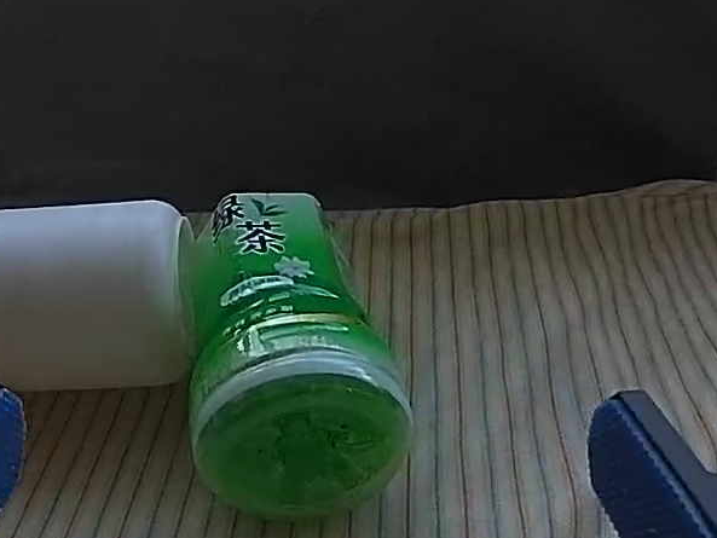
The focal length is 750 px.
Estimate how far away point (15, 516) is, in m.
0.23
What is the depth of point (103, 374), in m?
0.26
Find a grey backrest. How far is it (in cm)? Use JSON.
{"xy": [392, 11], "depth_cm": 38.2}
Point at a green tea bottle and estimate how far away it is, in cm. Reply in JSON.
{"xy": [298, 404], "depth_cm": 20.0}
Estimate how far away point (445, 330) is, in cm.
28.9
